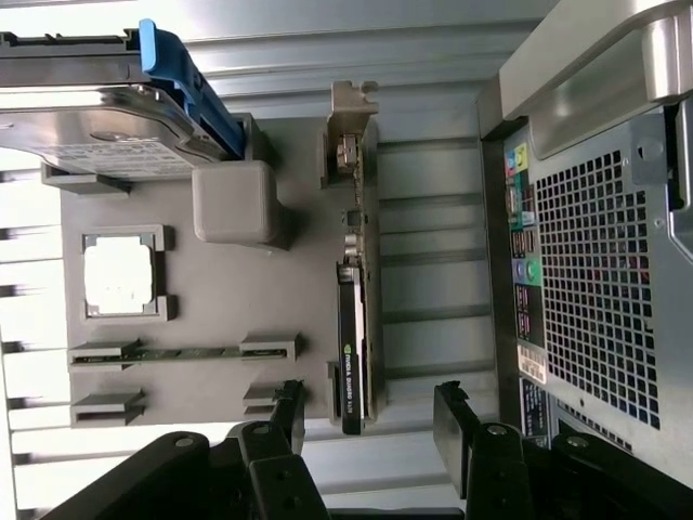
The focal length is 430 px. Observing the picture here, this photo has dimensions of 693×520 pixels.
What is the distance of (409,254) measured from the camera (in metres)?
0.30

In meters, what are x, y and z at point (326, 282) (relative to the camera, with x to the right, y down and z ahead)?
(-0.013, 0.012, 0.295)

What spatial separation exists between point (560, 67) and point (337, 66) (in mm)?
162

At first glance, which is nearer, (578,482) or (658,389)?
(578,482)

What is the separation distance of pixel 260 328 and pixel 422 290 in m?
0.12

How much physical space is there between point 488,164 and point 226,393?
0.24 metres

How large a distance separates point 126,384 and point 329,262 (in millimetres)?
164

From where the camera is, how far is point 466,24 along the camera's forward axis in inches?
11.73

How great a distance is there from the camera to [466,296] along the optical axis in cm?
30.1

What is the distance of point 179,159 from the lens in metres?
0.23

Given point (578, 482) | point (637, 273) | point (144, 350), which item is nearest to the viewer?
point (578, 482)

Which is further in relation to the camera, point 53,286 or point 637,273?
point 53,286

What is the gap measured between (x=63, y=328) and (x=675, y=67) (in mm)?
365

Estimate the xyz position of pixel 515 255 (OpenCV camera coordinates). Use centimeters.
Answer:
(11.1, -0.7, 27.6)

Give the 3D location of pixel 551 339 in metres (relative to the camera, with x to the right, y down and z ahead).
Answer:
(0.116, 0.042, 0.239)

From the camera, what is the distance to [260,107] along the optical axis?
299 mm

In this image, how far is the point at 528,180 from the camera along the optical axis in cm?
25.1

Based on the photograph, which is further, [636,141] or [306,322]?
[306,322]

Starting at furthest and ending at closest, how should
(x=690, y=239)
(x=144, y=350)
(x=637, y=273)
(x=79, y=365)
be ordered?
1. (x=144, y=350)
2. (x=79, y=365)
3. (x=637, y=273)
4. (x=690, y=239)

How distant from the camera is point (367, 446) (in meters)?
0.30

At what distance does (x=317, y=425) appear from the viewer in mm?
302

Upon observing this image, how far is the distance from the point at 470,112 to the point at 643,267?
6.94 inches

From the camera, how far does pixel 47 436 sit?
11.91 inches
